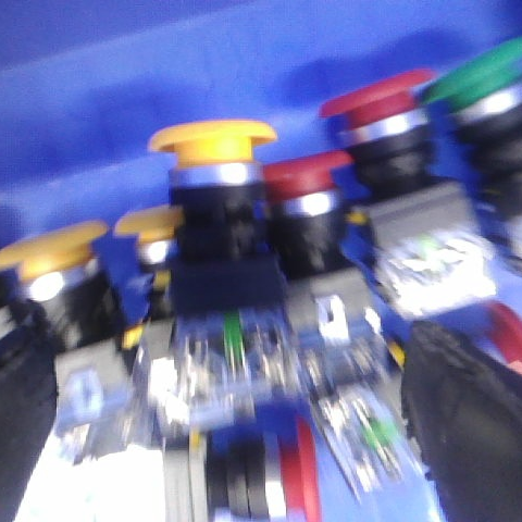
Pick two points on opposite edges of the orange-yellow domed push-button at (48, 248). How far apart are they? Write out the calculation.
Actual size ≈ 1.2 cm
Endpoints: (44, 234), (55, 271)
Apparent size = √((55 − 44)² + (271 − 234)²) = 39 px
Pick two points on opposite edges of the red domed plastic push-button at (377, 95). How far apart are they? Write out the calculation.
Actual size ≈ 1.1 cm
Endpoints: (373, 83), (385, 117)
Apparent size = √((385 − 373)² + (117 − 83)²) = 36 px
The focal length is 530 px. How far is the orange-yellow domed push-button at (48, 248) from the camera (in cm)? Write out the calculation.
Distance = focal length × actual size / apparent size = 530 × 1.2 / 39 = 16.3 cm
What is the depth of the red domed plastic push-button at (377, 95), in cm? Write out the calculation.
Distance = focal length × actual size / apparent size = 530 × 1.1 / 36 = 16.2 cm
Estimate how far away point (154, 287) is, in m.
0.173
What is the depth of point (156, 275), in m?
0.174
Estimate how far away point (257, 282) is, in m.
0.142
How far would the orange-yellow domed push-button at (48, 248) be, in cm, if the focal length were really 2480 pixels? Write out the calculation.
Distance = focal length × actual size / apparent size = 2480 × 1.2 / 39 = 76.3 cm
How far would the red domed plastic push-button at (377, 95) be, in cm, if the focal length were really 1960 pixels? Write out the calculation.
Distance = focal length × actual size / apparent size = 1960 × 1.1 / 36 = 59.9 cm
